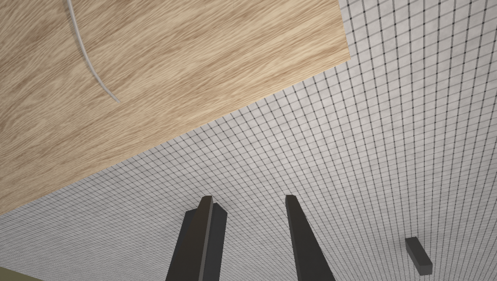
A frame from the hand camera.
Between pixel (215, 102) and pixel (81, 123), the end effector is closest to pixel (215, 102).
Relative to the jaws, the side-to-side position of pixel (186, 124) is 11.3 cm left.
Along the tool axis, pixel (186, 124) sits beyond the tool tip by 24.7 cm.
